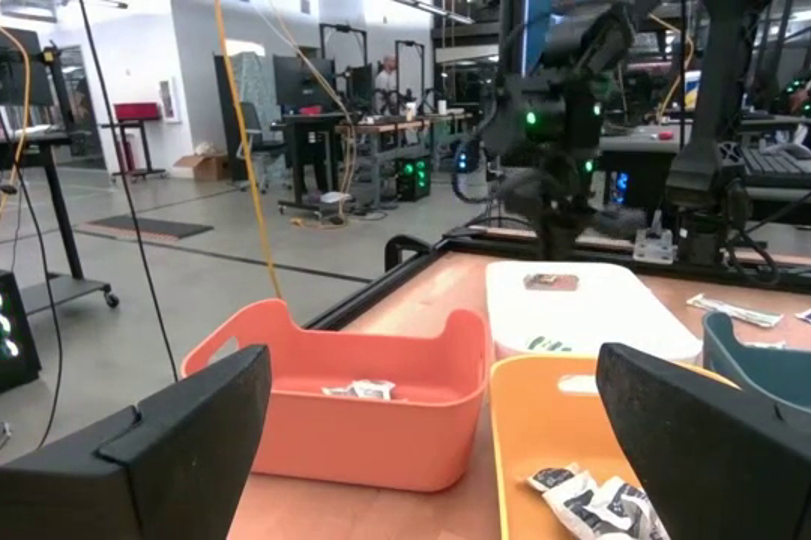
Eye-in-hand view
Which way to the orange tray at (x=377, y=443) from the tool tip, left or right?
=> left
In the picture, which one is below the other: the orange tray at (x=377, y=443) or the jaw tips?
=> the orange tray at (x=377, y=443)
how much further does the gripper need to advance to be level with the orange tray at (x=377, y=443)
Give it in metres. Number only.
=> 0.137
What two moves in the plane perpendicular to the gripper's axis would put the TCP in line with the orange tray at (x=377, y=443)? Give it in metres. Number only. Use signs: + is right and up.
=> (-0.016, -0.135)
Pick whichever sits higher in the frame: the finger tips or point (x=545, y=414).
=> the finger tips
